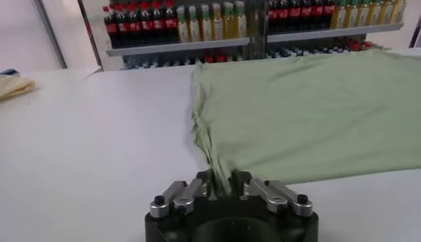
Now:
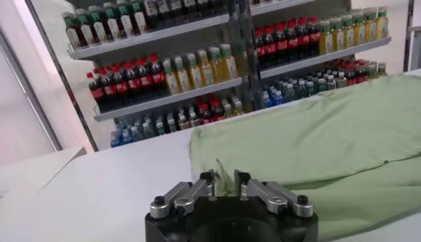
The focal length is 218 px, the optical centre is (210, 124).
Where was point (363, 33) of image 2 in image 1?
[377, 14]
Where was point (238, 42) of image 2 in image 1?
[252, 2]
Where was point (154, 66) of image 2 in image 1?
[169, 11]
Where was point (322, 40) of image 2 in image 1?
[335, 14]
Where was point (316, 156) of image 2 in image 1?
[276, 90]
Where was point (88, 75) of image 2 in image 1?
[104, 9]
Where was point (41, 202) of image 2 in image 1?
[74, 93]
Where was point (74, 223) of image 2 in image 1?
[100, 105]
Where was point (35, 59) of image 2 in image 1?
out of view
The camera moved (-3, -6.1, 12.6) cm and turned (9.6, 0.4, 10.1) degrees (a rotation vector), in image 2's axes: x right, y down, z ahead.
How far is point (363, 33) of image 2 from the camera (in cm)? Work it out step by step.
Match in image 1: (377, 14)
Lens distortion: small
With the camera's turn undone = (377, 14) rotated by (-9.6, -0.4, -10.1) degrees = (345, 32)
Shift in x = 345 - 363 = -18 px
Pixels from centre = 345 - 210 = 135 px
Depth = (focal length * move right - pixels from centre * move ahead) / shift = (218 * (-3) - 135 * 12.6) / (-18) = (-654 - 1701) / (-18) = -2355 / (-18) = 130.8 cm
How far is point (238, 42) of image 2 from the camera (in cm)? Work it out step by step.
Match in image 1: (252, 2)
Lens distortion: small
With the camera's turn undone = (252, 2) rotated by (-9.6, -0.4, -10.1) degrees = (230, 41)
Shift in x = 230 - 238 = -8 px, too small to triangulate
Depth ≈ 118.5 cm
